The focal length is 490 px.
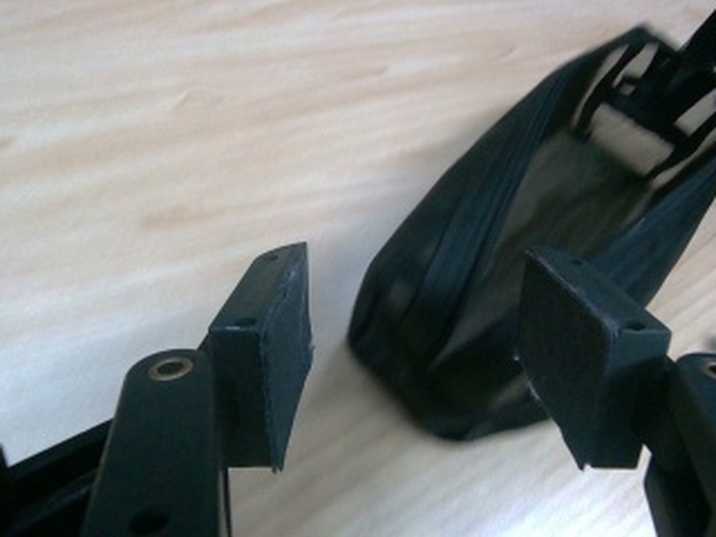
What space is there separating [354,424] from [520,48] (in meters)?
0.259

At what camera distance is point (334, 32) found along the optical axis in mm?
271

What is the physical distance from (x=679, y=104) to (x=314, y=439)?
0.228m

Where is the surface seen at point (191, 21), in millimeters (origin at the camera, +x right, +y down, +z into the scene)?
(-86, -127, 251)

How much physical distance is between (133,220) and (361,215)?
0.294ft

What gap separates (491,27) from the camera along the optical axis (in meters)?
0.308

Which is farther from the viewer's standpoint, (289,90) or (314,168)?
(289,90)

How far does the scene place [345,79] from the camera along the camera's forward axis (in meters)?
0.252

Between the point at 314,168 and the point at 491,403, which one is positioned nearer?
the point at 491,403

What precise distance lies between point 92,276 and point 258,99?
11.2cm

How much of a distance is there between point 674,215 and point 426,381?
4.51 inches

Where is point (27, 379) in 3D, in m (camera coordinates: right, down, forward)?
(-0.101, 0.034, 0.151)

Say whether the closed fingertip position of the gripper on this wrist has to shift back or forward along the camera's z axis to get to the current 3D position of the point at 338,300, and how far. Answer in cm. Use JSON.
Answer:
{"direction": "forward", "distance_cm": 7.3}

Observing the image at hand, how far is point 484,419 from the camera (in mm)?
155

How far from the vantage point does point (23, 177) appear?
186 mm

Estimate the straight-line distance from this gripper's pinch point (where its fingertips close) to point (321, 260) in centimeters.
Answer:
8.5

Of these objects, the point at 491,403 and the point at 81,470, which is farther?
the point at 491,403

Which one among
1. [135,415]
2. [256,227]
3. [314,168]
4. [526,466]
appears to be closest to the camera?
[135,415]

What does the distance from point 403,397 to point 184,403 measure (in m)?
0.111

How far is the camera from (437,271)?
5.75 inches

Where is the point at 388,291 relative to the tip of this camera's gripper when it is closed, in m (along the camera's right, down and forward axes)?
(-0.003, 0.000, 0.040)

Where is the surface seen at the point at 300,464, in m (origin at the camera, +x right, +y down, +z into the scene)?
(-0.018, 0.062, 0.154)

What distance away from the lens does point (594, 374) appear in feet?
0.251

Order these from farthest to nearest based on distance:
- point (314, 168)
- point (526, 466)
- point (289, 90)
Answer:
1. point (289, 90)
2. point (314, 168)
3. point (526, 466)

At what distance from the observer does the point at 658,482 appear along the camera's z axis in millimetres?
68

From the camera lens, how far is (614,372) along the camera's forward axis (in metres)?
0.074

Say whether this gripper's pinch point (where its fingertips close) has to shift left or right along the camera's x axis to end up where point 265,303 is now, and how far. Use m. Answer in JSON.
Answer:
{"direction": "left", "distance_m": 0.029}
